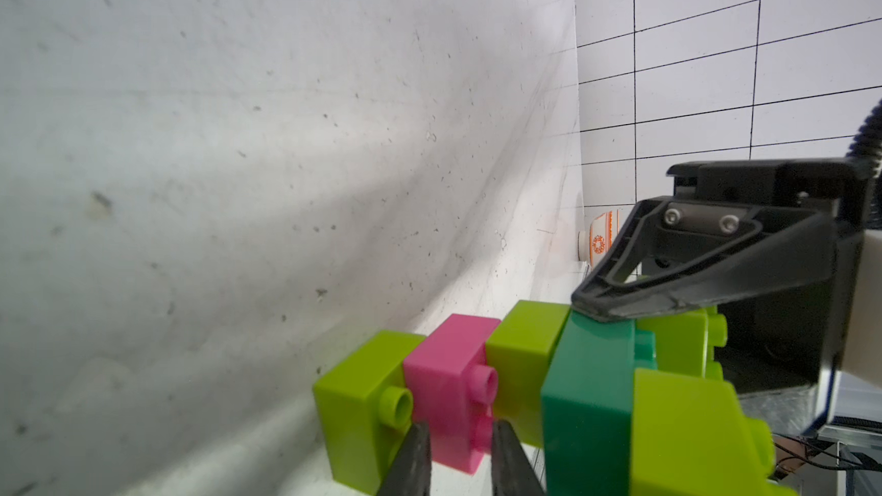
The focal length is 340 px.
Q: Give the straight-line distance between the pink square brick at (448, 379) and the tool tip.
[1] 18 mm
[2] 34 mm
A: 1
